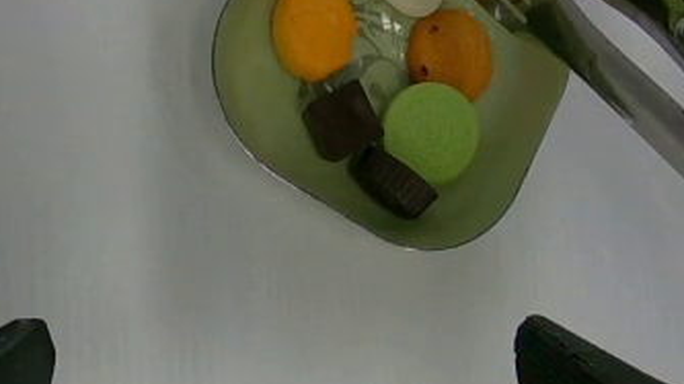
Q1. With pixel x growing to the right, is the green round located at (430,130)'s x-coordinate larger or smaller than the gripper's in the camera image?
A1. larger

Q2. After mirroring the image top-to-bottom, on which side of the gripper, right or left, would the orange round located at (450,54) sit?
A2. right

